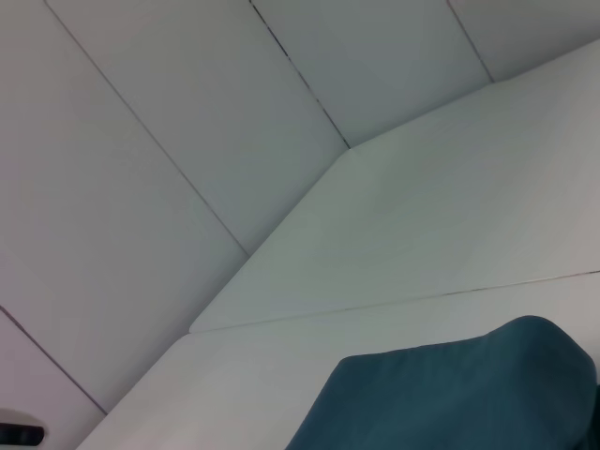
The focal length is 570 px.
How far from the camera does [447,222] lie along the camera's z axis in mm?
682

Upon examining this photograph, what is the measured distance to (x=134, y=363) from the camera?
967mm

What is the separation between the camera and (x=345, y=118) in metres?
1.258

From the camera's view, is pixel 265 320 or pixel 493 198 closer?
pixel 493 198

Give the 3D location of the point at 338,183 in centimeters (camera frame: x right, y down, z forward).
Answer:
(6.7, -8.9, 113.2)

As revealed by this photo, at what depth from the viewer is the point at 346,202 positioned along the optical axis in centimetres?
99.4

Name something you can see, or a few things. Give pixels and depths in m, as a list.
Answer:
- shirt (459,393): 0.432 m
- pale panelled wall (169,142): 1.050 m

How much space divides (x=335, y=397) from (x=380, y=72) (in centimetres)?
76.7

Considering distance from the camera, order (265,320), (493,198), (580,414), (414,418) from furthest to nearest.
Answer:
(265,320) → (493,198) → (414,418) → (580,414)

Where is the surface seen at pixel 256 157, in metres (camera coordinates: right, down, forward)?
(-0.100, -0.145, 1.166)

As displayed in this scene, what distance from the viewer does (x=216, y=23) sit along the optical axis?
1134 millimetres

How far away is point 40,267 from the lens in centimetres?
89.1

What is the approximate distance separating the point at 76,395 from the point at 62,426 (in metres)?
0.048

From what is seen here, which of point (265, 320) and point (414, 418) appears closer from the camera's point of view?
point (414, 418)

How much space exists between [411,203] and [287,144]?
0.477 meters

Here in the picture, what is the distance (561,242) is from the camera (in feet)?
1.671

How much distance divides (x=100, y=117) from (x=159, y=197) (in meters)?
0.167

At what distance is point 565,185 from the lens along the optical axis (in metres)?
0.584
